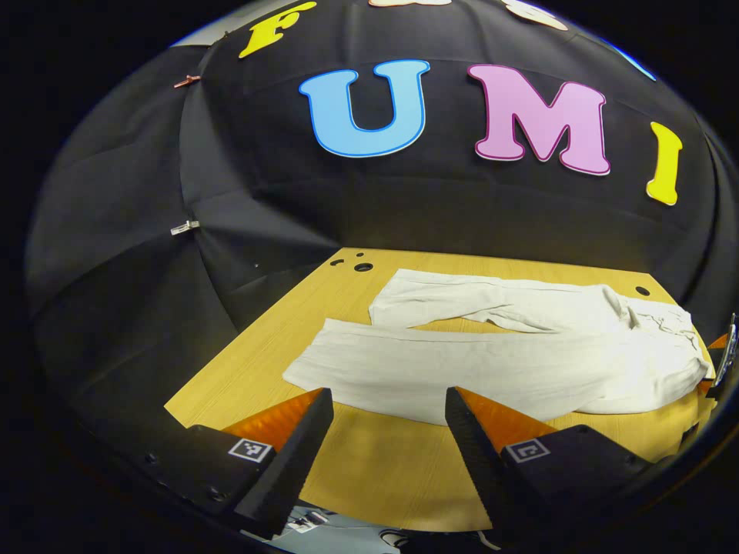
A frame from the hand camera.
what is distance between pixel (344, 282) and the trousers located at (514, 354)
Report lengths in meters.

0.455

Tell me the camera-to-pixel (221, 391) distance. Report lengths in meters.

0.336

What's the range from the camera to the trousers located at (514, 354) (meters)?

0.341

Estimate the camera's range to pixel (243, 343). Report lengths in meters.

0.456

